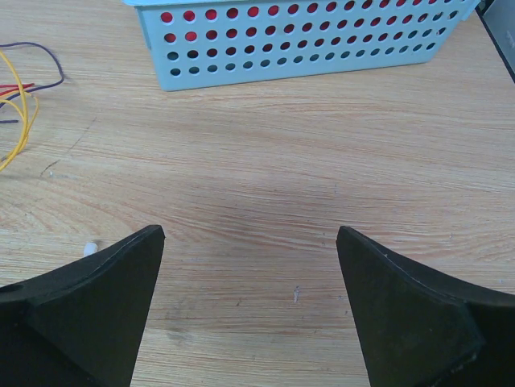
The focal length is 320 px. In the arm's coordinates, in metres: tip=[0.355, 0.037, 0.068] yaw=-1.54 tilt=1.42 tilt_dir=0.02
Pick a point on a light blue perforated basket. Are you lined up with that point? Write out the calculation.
Light blue perforated basket: pixel (212, 42)
Going straight down, the gripper lands at: (246, 273)
Error right in the image ≈ -0.029 m
Error up in the image ≈ 0.155 m
Image right, in the arm's axes = (cos(yaw), sin(yaw)) = (cos(-1.54), sin(-1.54)) = (0.031, -1.000)
Image up, in the arm's axes = (-sin(yaw), cos(yaw)) = (1.000, 0.031)
Move = error right × image right + error up × image up = -0.029 × (0.031, -1.000) + 0.155 × (1.000, 0.031) = (0.154, 0.034) m
New position = tip + move = (0.355, 0.037) + (0.154, 0.034) = (0.509, 0.071) m
Length of the move = √(0.154² + 0.034²) = 0.158 m
Lined up (within 0.02 m)? 0.158 ≥ 0.02, so no
